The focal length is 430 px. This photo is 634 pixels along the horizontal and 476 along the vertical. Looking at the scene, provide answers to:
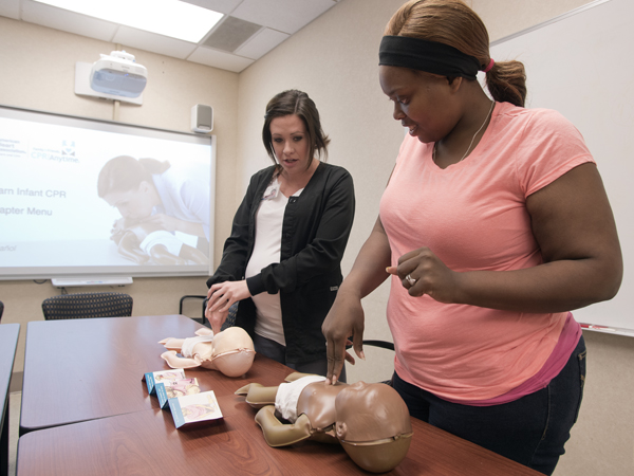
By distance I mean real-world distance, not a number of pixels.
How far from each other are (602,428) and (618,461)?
12 centimetres

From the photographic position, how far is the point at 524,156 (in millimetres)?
728

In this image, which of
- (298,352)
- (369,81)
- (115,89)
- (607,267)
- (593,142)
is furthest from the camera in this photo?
(115,89)

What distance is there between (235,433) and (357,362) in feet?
7.68

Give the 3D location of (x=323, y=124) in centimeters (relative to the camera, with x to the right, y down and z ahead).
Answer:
(5, -89, 340)

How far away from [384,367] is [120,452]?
2263 mm

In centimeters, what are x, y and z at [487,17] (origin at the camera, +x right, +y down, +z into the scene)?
(89, -115, 226)

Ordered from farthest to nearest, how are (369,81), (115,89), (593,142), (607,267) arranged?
(115,89) → (369,81) → (593,142) → (607,267)

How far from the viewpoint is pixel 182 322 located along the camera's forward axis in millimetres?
1991

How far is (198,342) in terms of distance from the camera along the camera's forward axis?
1.29m

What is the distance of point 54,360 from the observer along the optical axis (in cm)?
132

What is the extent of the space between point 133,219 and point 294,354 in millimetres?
3163

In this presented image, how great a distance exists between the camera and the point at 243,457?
73cm

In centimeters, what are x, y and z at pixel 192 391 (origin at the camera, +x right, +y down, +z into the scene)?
(-28, 35, 99)

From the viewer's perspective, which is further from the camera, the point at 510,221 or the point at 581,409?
the point at 581,409

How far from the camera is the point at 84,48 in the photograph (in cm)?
388

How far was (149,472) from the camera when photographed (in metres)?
0.68

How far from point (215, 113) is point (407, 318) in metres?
4.19

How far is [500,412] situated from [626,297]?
4.29 ft

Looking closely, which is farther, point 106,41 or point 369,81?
point 106,41

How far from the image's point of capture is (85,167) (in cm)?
384

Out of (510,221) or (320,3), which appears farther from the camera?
(320,3)

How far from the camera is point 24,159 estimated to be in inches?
141
